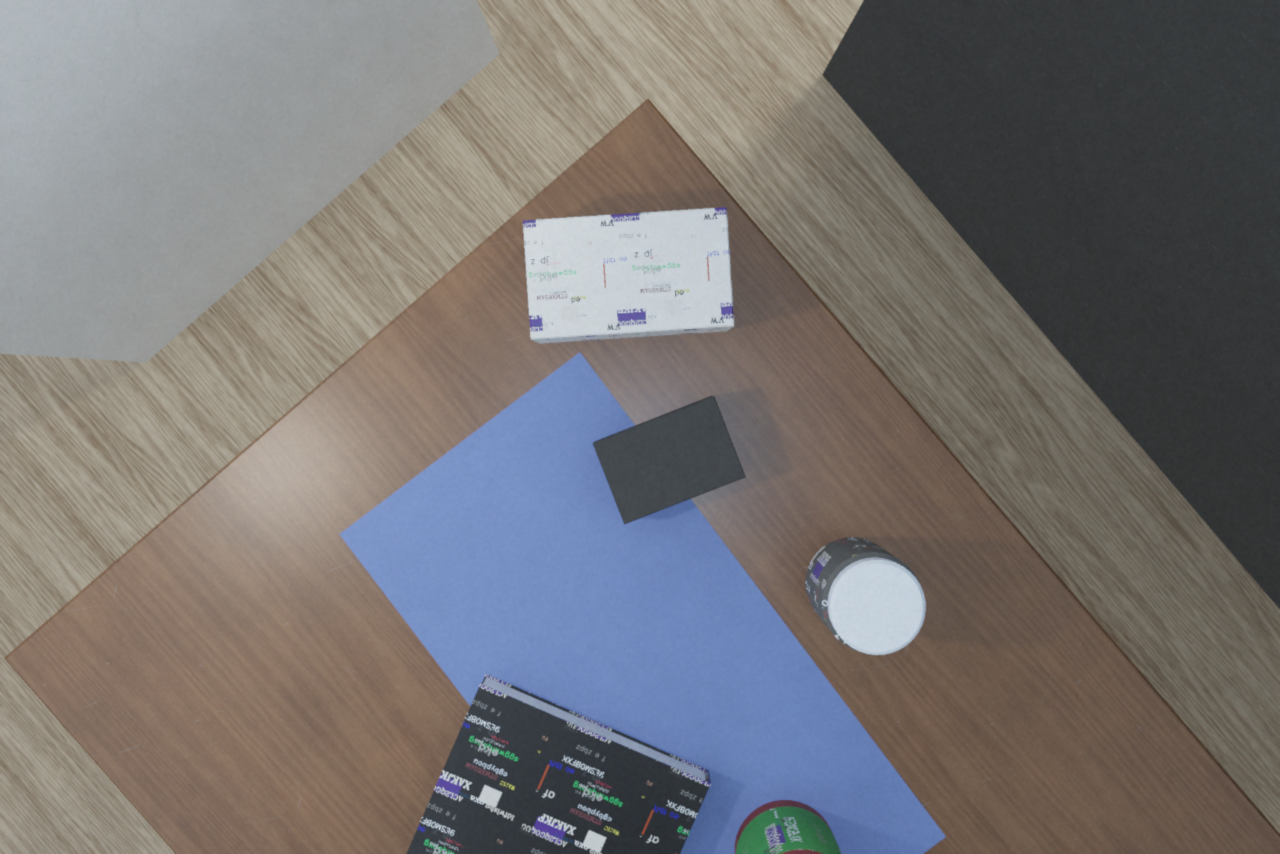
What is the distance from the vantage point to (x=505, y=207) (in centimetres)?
172.7

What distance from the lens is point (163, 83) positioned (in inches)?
43.38

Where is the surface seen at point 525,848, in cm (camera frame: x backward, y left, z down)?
(-88.8, 7.4, 27.2)

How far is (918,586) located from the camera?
804 mm

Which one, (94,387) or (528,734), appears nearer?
(528,734)

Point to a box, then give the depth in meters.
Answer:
(628, 275), 0.837 meters

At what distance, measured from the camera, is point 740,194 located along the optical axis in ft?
5.660

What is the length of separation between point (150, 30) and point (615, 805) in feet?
2.127

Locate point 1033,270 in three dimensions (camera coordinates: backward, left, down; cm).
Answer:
(-157.2, -44.9, -17.9)

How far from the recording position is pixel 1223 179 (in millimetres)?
1018

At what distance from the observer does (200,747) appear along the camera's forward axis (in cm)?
92.0

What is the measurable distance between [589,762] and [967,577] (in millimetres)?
277

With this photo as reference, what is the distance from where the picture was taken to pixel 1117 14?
971 millimetres

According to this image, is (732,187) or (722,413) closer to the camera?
(722,413)

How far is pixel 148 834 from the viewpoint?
1.749m

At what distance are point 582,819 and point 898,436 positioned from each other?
1.062 feet

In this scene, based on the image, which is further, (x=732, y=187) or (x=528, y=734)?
(x=732, y=187)

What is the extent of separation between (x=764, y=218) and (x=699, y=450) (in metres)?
0.906
